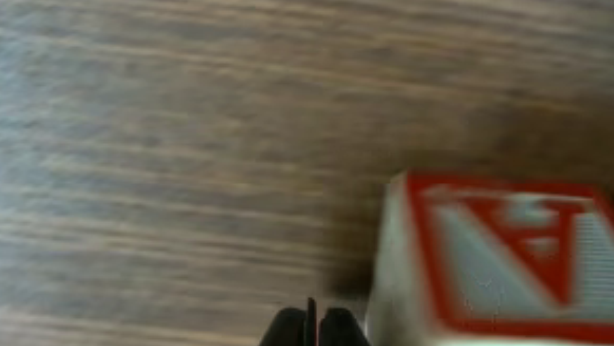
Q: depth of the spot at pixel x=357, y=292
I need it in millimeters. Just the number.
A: 107
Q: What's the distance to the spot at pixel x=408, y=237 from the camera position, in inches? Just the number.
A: 3.3
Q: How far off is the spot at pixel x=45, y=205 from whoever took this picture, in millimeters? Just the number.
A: 99
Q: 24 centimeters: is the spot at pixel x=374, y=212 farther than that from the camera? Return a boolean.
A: False
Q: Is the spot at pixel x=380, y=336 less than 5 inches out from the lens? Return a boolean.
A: True
